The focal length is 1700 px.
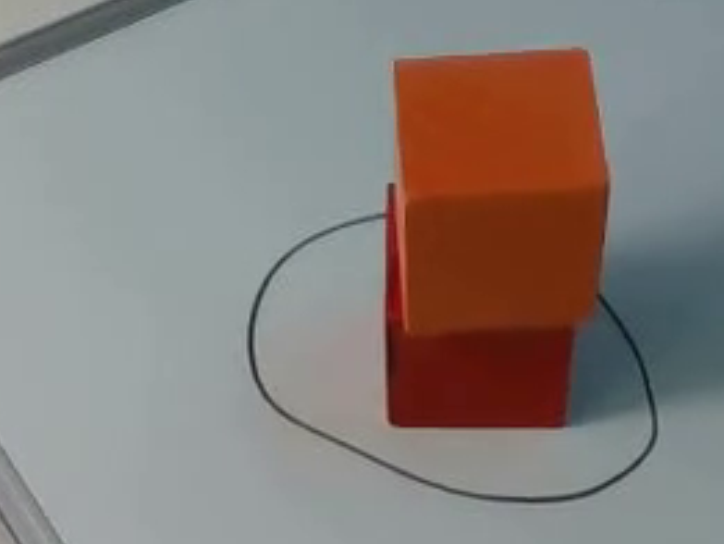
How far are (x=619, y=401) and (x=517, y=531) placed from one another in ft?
0.176

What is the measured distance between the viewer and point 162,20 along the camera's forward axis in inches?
24.13

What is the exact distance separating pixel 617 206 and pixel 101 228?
16.3cm

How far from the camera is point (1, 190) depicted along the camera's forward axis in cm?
55.7

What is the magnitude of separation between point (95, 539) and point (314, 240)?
4.93 inches

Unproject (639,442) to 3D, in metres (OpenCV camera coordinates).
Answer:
(0.077, 0.048, 0.473)

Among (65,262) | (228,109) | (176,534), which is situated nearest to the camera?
(176,534)

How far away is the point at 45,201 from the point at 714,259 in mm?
213

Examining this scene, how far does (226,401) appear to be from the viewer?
490 millimetres

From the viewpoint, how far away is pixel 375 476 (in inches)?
18.50

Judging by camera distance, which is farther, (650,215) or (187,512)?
(650,215)

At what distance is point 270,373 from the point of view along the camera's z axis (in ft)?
1.629

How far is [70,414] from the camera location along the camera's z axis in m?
0.490

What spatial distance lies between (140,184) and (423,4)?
0.419 ft

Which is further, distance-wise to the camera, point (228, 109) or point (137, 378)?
point (228, 109)

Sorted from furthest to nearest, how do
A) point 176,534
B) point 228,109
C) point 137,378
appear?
point 228,109 → point 137,378 → point 176,534

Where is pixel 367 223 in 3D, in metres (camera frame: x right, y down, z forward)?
(0.002, -0.015, 0.536)

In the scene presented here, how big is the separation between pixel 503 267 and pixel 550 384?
0.055 m

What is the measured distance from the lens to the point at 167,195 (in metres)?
0.550

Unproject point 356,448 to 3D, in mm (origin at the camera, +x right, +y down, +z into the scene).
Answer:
(-2, 50, 476)

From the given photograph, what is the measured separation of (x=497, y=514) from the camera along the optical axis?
459 mm

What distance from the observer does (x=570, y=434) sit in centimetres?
47.6

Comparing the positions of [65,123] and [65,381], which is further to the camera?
[65,123]
